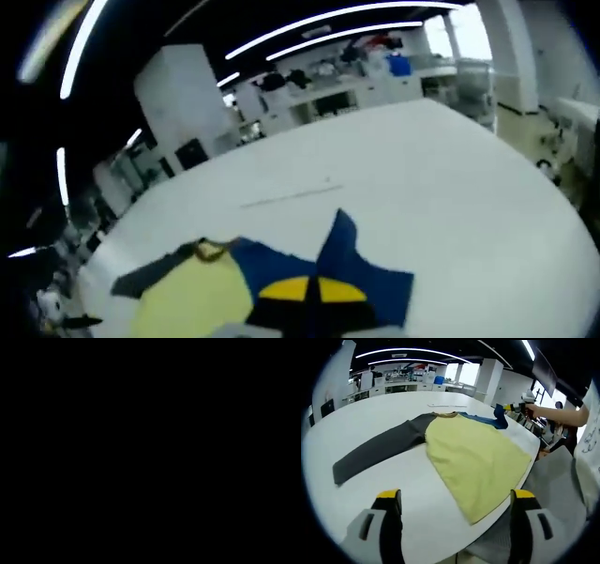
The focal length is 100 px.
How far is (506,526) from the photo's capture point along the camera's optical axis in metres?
0.14

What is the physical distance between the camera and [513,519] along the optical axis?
0.220ft

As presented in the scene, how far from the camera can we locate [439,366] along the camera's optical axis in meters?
4.69

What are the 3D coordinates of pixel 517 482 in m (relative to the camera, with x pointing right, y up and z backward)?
(0.176, -0.091, -0.228)

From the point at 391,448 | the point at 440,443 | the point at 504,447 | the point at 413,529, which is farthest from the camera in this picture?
the point at 504,447

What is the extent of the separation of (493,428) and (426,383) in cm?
237.6

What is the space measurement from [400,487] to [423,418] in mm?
298

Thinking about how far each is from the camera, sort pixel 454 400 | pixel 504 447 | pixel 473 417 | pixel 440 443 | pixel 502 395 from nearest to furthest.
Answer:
1. pixel 440 443
2. pixel 504 447
3. pixel 473 417
4. pixel 454 400
5. pixel 502 395

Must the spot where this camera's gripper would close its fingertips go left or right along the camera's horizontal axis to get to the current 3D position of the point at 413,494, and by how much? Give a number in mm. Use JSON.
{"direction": "left", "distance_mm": 72}

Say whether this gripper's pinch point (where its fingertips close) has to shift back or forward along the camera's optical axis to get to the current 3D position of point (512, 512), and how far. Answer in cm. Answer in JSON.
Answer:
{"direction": "back", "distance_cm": 4.9}

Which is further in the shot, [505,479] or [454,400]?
[454,400]

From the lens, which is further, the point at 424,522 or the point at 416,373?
the point at 416,373

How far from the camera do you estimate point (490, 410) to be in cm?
83.2

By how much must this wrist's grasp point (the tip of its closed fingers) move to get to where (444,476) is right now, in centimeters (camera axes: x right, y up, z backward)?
(-1.9, -0.5, -7.9)

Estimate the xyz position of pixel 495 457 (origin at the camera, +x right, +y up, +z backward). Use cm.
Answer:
(12.6, -2.2, -28.9)

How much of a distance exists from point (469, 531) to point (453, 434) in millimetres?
283

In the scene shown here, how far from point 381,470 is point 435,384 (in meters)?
2.65

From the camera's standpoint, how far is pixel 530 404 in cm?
35.6

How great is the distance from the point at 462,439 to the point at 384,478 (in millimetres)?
249

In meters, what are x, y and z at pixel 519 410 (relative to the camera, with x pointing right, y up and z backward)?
(0.343, 0.213, -0.409)

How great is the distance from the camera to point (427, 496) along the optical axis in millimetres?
162

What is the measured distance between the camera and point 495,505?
171 mm

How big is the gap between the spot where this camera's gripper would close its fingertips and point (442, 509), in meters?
0.06

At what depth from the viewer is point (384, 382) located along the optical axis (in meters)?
1.43

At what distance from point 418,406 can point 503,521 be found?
617 mm

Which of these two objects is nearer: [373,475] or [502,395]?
[373,475]

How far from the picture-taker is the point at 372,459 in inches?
7.07
